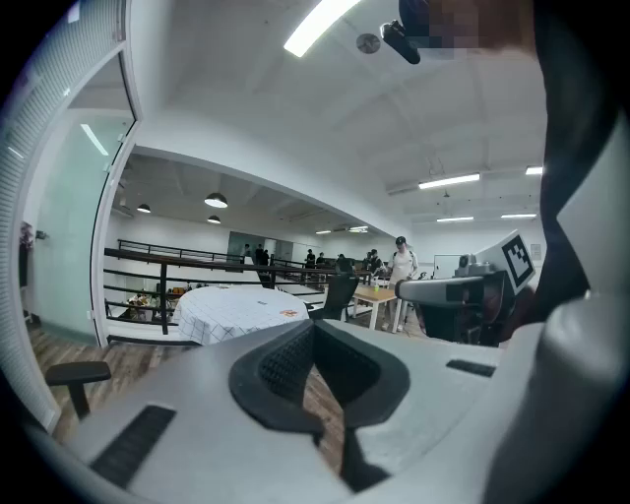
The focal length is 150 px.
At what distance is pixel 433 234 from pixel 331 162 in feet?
15.770

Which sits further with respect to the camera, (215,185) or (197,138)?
(215,185)

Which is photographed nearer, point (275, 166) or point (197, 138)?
point (197, 138)

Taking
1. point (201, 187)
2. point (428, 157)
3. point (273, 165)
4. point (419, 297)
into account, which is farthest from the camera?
point (201, 187)

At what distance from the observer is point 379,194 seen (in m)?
3.841

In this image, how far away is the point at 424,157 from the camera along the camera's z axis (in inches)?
99.69

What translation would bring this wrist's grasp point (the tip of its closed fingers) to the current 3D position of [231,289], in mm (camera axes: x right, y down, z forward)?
(-858, 358, 1295)

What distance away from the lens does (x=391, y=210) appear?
4.317 m

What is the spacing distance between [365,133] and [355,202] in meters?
1.435

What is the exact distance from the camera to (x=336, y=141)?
8.799 feet

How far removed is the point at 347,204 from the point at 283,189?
4.595 ft

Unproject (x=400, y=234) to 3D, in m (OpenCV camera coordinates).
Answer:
(3.010, -0.545, 4.726)

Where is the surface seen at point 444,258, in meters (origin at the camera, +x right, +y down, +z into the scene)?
(4.517, 0.277, 4.153)

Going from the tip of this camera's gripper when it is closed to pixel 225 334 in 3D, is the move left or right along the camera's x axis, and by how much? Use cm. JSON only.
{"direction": "left", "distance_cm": 47.1}

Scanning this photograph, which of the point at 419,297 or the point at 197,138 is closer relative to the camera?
the point at 419,297

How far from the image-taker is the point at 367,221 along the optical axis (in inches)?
133.26

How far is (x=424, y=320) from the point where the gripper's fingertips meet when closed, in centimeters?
14.3

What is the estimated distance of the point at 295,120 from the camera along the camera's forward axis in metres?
2.141

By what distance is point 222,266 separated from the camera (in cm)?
160.3

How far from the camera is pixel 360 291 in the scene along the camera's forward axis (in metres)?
2.134

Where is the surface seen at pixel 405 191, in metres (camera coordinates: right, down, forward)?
(2.604, -1.683, 3.679)

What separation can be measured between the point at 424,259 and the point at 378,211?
299.3 cm

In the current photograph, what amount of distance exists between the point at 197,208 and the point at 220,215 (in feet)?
3.533

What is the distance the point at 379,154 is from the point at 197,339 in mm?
4062

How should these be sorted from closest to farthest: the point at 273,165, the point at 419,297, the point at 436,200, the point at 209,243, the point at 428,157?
the point at 419,297
the point at 273,165
the point at 428,157
the point at 436,200
the point at 209,243

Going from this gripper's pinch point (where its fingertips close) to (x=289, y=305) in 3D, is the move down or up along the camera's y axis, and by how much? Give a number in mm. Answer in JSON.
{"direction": "down", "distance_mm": 415}

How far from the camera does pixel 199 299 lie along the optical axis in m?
0.940
